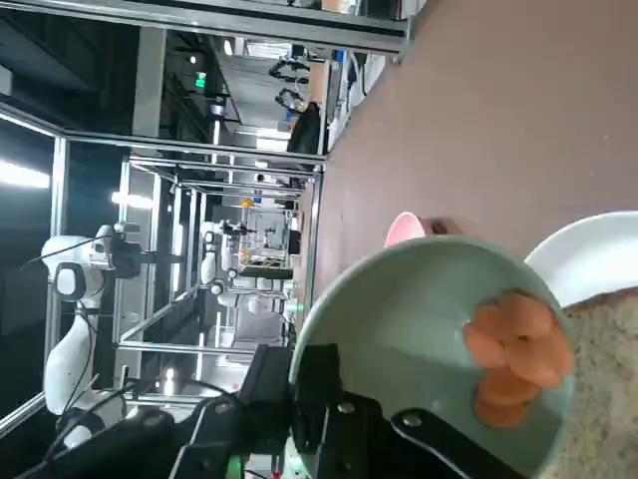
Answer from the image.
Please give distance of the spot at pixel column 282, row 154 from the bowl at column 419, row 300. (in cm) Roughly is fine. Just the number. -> 176
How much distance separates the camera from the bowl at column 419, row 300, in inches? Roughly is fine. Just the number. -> 7
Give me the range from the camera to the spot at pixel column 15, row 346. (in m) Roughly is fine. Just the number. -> 3.07
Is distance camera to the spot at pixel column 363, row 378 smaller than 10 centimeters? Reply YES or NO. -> NO
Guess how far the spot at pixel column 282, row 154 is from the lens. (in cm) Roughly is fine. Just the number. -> 185
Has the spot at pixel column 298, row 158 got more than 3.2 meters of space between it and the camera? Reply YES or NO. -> NO
